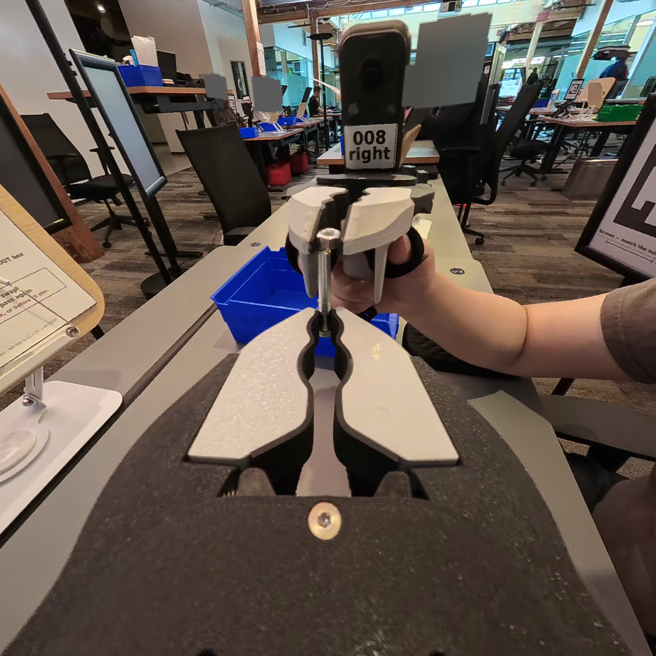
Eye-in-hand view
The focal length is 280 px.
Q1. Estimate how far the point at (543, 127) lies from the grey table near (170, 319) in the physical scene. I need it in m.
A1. around 5.5 m

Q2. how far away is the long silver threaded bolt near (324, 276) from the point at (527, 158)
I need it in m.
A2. around 5.2 m

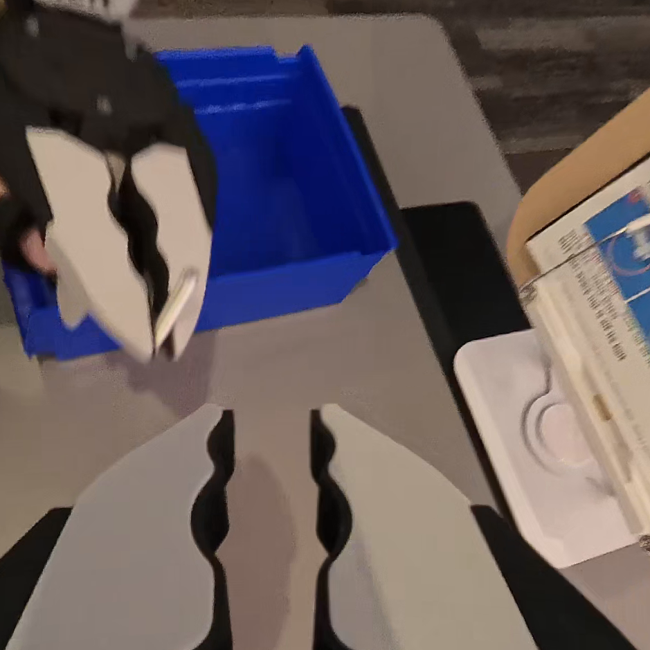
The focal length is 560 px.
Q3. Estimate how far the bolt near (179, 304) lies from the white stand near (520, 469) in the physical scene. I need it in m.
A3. around 0.4 m

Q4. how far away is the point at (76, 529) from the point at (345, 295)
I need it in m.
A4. around 0.5 m

